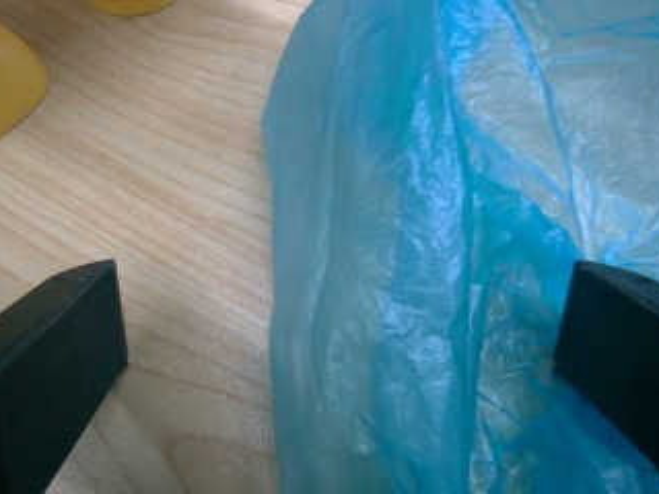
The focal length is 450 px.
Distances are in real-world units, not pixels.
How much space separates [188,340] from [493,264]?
0.217ft

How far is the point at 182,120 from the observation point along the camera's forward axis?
0.125 m

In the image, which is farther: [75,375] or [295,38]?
[295,38]

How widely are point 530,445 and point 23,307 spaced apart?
0.084 meters

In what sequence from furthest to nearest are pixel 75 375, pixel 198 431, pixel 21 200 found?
pixel 21 200, pixel 198 431, pixel 75 375

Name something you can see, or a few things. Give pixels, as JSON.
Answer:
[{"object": "bag", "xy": [441, 258]}]

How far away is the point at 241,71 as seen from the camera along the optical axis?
0.443 feet

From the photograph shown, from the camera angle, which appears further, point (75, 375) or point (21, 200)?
point (21, 200)

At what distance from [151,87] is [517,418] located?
12.7cm

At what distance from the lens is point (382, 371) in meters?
0.082

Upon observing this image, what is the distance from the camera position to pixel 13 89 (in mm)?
118

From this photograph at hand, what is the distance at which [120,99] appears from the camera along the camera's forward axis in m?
0.128

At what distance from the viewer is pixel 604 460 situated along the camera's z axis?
3.00 inches

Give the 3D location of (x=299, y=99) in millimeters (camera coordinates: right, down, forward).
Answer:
(-8, -37, 111)

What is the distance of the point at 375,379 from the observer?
0.270 ft

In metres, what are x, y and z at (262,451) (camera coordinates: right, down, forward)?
(-0.014, 0.041, 0.089)

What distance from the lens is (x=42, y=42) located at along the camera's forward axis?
13.7 cm

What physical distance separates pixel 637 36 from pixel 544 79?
0.107 feet
